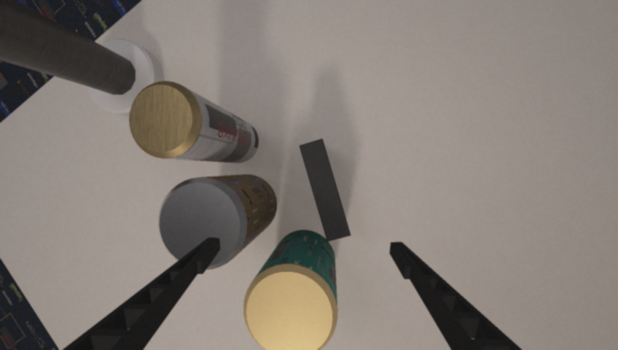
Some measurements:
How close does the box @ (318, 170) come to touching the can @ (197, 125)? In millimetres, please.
59mm
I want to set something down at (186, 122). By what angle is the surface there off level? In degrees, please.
0 degrees
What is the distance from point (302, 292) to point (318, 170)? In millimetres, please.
100mm
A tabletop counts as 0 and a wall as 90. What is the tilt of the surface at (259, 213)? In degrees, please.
90 degrees
